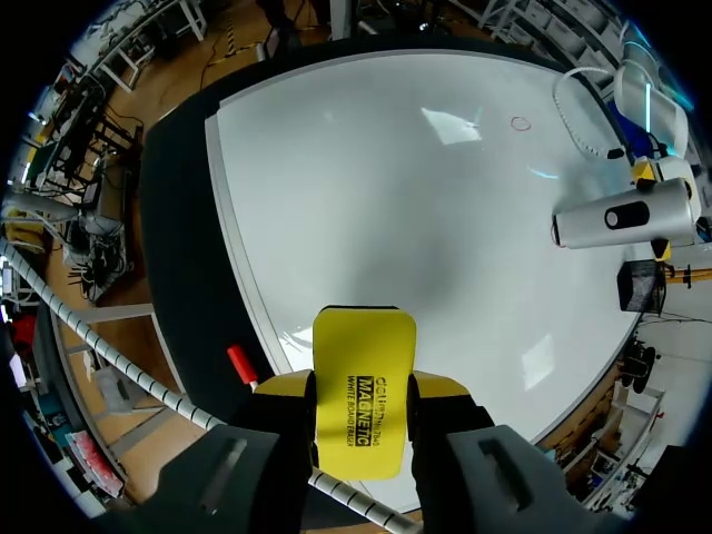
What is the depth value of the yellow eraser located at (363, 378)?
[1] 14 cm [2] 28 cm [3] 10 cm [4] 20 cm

[3] 10 cm

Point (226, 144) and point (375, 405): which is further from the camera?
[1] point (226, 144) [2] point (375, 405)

[1] point (226, 144)

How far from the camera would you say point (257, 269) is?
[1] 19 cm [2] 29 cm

[1] 19 cm

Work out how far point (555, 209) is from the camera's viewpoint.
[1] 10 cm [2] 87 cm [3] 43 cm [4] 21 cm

[4] 21 cm

